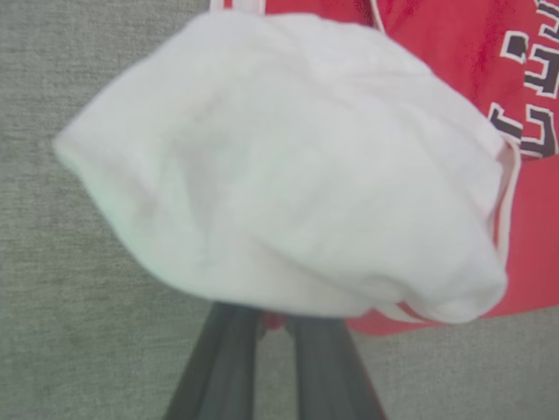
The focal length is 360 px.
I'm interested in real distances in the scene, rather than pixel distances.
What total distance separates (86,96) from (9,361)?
92 mm

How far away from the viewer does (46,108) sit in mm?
123

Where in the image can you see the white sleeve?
(291,163)

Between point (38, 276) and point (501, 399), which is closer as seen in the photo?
point (38, 276)

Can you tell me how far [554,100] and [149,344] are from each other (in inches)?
8.70

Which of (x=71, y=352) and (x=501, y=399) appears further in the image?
(x=501, y=399)

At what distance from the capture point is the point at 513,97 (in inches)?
6.77

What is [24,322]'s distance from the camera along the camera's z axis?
0.119 meters

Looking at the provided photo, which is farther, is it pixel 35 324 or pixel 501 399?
pixel 501 399

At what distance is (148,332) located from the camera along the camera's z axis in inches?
5.07

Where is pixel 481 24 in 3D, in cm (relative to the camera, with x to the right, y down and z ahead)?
(9.7, -8.9, 16.7)

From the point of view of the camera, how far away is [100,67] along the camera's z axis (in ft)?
0.419

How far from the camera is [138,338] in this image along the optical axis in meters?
0.128

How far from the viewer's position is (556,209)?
0.169m

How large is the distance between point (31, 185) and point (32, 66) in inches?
1.62

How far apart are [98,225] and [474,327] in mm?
170

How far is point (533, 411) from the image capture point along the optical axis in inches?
7.33

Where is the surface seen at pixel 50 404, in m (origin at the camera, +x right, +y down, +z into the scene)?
(-0.077, 0.065, 0.121)
